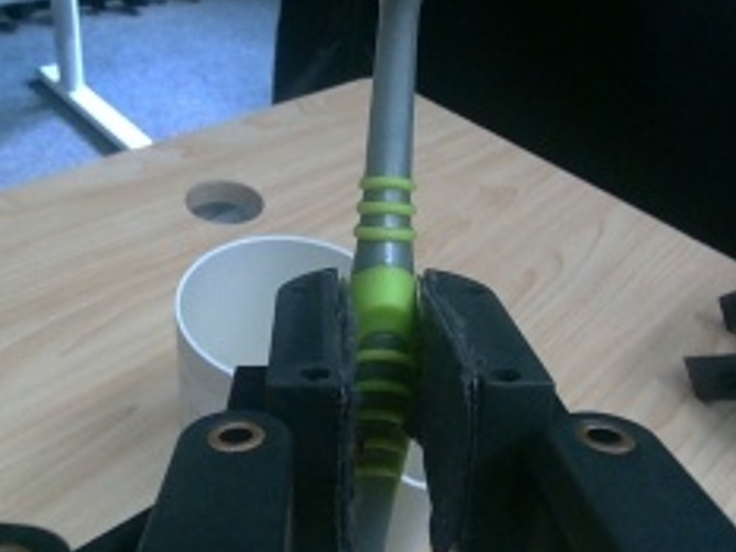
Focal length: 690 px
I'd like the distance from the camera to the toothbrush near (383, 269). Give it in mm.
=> It's about 106mm away.
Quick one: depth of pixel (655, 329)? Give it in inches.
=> It's roughly 16.7in from the lens.
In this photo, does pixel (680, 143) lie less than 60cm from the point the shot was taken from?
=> No
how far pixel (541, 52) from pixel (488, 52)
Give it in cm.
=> They're about 11.4cm apart.
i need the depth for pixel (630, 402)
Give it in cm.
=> The depth is 37.1cm.
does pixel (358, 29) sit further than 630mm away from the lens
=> Yes
